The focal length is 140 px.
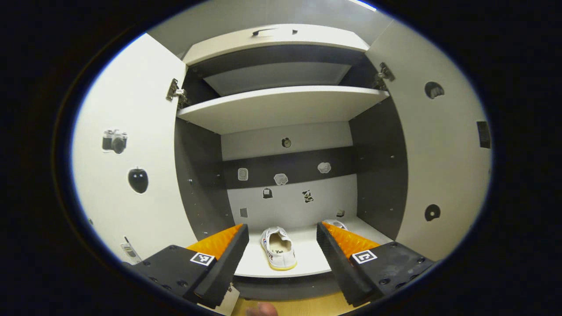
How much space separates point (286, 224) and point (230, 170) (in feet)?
1.028

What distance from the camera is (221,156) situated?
471mm

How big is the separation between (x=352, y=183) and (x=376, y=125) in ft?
0.894

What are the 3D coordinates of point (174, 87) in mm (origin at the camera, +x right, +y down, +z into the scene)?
(-218, -166, 189)

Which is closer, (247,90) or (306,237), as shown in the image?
(306,237)

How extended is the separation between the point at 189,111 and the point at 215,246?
307 mm

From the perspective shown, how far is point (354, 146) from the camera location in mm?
478

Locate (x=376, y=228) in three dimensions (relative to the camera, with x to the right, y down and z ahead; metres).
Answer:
(0.306, 0.251, 0.318)

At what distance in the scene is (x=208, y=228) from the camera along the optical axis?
0.940 feet

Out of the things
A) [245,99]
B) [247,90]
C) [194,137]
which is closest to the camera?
[245,99]

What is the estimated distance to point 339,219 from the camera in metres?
0.481

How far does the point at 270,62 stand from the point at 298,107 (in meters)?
0.181

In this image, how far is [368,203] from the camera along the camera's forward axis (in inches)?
15.36

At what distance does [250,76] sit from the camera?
1.276 ft

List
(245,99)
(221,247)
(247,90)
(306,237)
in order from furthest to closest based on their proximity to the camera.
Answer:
(247,90) > (306,237) > (245,99) > (221,247)

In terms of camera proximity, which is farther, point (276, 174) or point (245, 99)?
point (276, 174)

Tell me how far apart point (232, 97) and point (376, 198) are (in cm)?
49.6

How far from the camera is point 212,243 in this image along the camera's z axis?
90 mm

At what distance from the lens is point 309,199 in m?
0.485

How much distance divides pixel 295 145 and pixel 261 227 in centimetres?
38.1

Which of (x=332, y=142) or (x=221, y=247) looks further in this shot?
(x=332, y=142)

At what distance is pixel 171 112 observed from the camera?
0.201 metres

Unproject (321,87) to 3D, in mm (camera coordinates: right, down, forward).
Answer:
(87, -173, 255)
